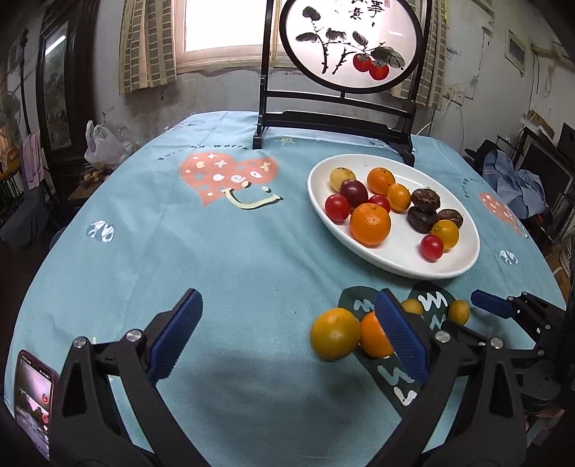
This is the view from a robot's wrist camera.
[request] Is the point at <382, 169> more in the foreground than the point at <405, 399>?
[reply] No
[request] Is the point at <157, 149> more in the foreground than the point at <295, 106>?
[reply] Yes
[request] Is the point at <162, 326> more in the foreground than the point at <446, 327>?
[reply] Yes
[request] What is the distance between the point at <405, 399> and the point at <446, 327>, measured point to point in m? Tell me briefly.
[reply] Straight line: 0.071 metres.
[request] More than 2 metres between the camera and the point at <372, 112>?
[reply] No
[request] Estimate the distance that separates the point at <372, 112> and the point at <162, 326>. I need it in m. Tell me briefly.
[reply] It's about 1.194 metres.
